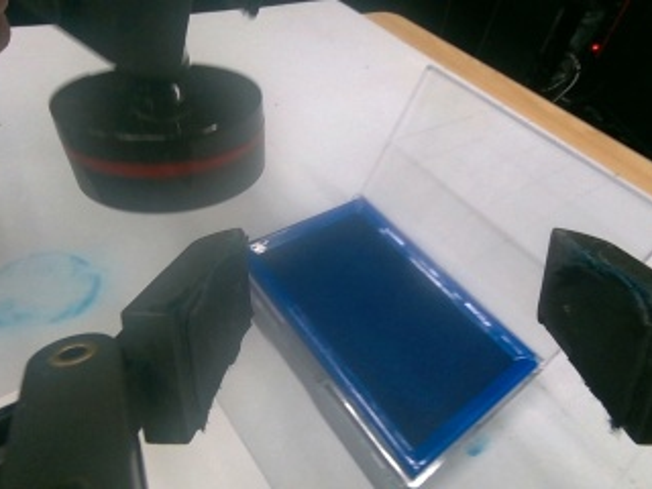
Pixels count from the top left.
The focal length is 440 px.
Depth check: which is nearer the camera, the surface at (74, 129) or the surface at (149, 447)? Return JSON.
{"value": "surface at (74, 129)"}
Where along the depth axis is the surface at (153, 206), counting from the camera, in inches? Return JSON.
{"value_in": 4.4}
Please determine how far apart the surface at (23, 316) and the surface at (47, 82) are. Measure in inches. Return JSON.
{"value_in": 8.6}
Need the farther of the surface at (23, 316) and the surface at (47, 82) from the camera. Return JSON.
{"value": "surface at (47, 82)"}
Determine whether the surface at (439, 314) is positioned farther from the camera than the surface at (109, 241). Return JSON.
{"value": false}
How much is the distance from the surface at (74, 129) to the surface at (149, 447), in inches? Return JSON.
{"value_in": 4.8}
